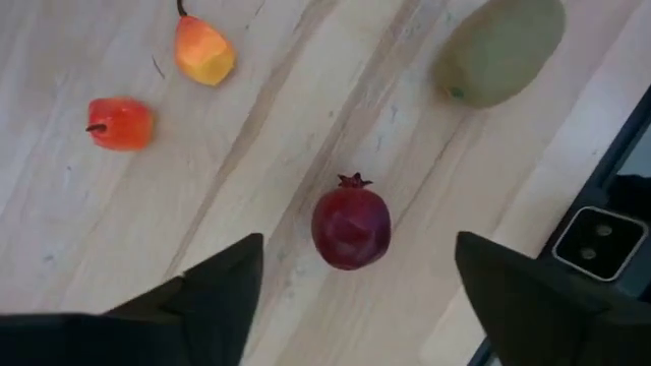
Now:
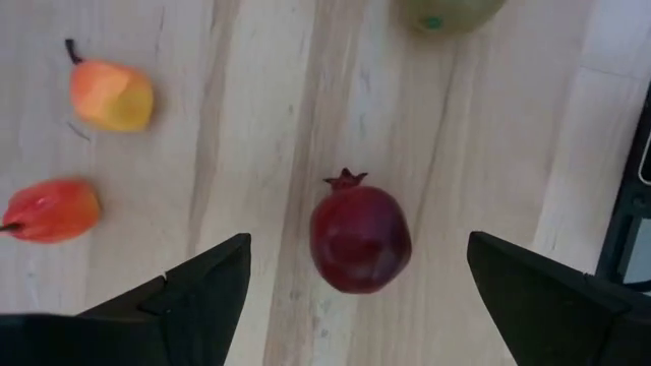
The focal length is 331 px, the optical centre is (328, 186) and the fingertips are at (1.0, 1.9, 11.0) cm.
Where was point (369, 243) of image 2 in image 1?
[360, 232]
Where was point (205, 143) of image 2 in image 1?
[256, 114]
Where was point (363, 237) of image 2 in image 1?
[357, 227]
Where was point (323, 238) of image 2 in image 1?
[328, 219]
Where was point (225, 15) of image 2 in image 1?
[307, 24]
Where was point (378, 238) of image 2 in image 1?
[368, 231]
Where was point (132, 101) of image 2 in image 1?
[219, 62]
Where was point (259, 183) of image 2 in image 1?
[284, 161]
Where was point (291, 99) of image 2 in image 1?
[333, 106]
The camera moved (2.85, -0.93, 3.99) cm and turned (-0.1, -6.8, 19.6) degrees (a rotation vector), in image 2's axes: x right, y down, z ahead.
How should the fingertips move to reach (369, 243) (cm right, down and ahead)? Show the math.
In image 1: (360, 232)
Lens distortion: small
With the camera's turn undone = (360, 232) rotated by (0.1, 6.8, -19.6) degrees = (413, 212)
Parallax in x = 413 − 369 = 44 px
Pixels from centre = 413 − 328 = 85 px
Depth = (focal length × move right − pixels from centre × move ahead) ÷ parallax = (331 × 2.85 − 85 × 3.99) ÷ 44 = (943.35 − 339.15) ÷ 44 = 604.2 ÷ 44 = 13.7 cm
Right of the camera = (x − centre x) × depth ÷ focal length = (369 − 328) × 13.7 ÷ 331 = 1.7 cm
Down from the camera = (y − centre y) × depth ÷ focal length = (243 − 186) × 13.7 ÷ 331 = 2.4 cm
From the fingertips = (right, down, depth) − fingertips = (1.7, 2.4, 13.7) − (1.0, 1.9, 11.0) = (0.7, 0.5, 2.7) cm
If I closed now, would that point be between the fingertips? no
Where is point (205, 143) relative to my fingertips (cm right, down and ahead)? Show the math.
In image 1: (256, 114)
Lens distortion: small
With the camera's turn undone = (256, 114) rotated by (0.1, 6.8, -19.6) degrees = (276, 136)
Parallax in x = 276 − 205 = 71 px
Pixels from centre = 276 − 328 = -52 px
Depth = (focal length × move right − pixels from centre × move ahead) ÷ parallax = (331 × 2.85 − (-52) × 3.99) ÷ 71 = (943.35 − (-207.48)) ÷ 71 = 1150.83 ÷ 71 = 16.2 cm
Right of the camera = (x − centre x) × depth ÷ focal length = (205 − 328) × 16.2 ÷ 331 = -6.0 cm
Down from the camera = (y − centre y) × depth ÷ focal length = (143 − 186) × 16.2 ÷ 331 = -2.1 cm
From the fingertips = (right, down, depth) − fingertips = (-6.0, -2.1, 16.2) − (1.0, 1.9, 11.0) = (-7.0, -4.0, 5.2) cm
If I closed now, would that point be between the fingertips? no
